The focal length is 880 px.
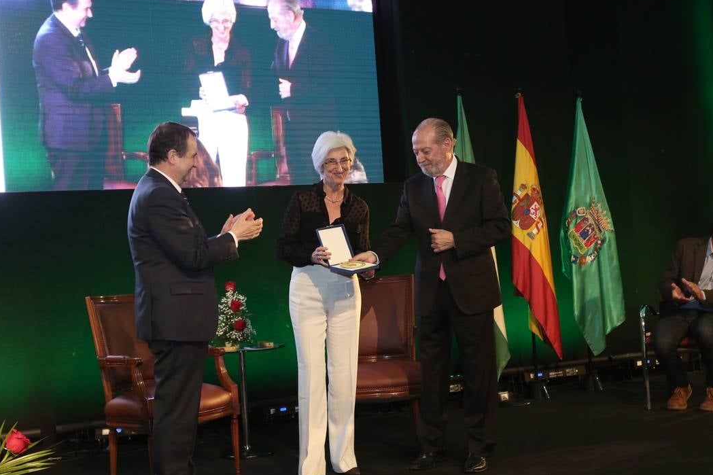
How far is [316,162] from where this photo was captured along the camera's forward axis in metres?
4.29

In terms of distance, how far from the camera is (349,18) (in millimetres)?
6731

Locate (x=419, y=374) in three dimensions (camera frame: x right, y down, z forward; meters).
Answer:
(0.34, 0.74, 4.75)

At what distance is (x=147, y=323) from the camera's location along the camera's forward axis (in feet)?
11.9

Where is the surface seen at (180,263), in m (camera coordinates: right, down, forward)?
(-0.72, 0.11, 3.59)

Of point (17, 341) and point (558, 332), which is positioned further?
point (558, 332)

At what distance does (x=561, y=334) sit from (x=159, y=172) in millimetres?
4529

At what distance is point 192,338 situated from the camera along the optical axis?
362 centimetres

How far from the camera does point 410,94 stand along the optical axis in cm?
677

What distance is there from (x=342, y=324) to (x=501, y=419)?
2020 millimetres

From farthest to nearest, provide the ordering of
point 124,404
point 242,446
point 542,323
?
point 542,323, point 242,446, point 124,404

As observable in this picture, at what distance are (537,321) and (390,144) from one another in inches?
68.5

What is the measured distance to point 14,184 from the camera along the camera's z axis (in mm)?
5508

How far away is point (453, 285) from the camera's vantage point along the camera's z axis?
4221mm

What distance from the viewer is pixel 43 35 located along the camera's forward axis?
5630 millimetres

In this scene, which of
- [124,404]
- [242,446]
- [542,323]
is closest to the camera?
[124,404]

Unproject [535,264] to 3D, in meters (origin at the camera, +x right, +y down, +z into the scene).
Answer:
(1.33, 0.20, 6.60)

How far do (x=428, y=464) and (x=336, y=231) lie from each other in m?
1.29

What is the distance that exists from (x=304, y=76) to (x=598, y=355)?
10.7 ft

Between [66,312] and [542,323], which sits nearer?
[66,312]

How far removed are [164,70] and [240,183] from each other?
0.93 meters

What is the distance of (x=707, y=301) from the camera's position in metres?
5.66

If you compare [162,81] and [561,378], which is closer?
[162,81]
